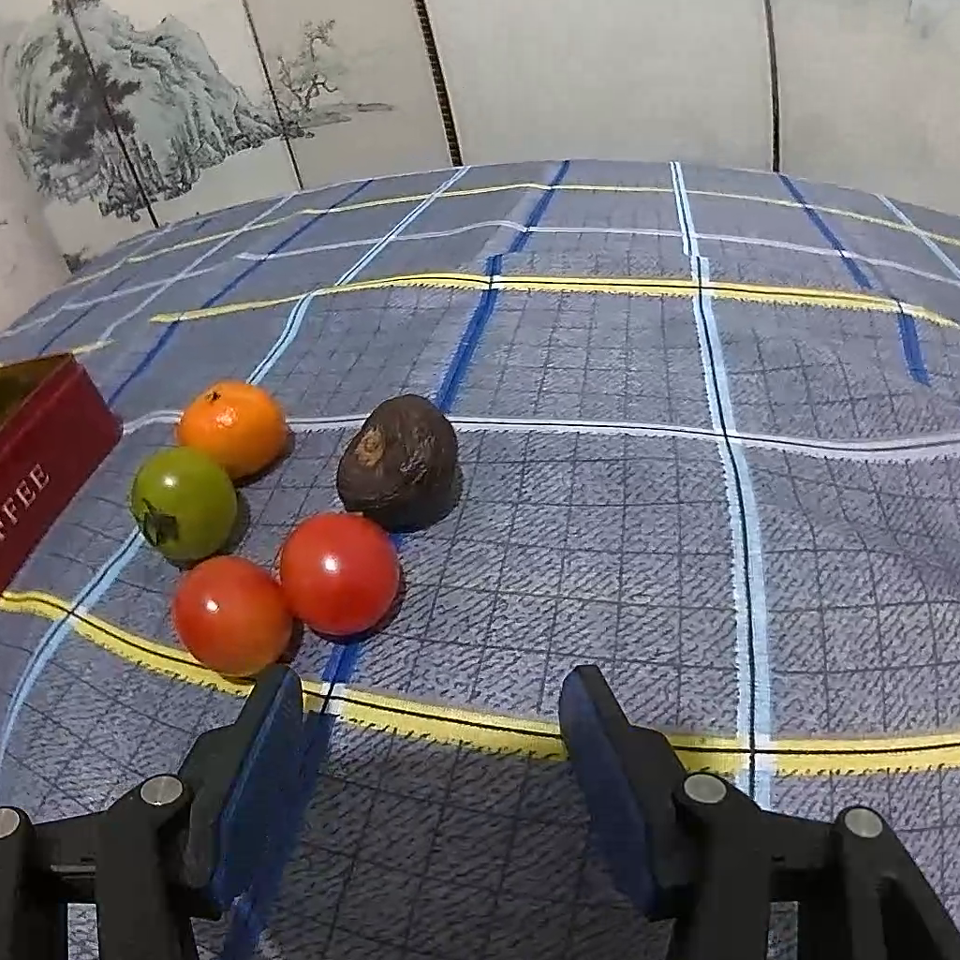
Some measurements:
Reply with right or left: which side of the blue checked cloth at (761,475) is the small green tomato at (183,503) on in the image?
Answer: left
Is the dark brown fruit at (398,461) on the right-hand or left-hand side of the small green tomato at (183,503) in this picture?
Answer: right
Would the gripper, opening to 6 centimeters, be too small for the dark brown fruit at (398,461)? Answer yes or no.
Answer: no
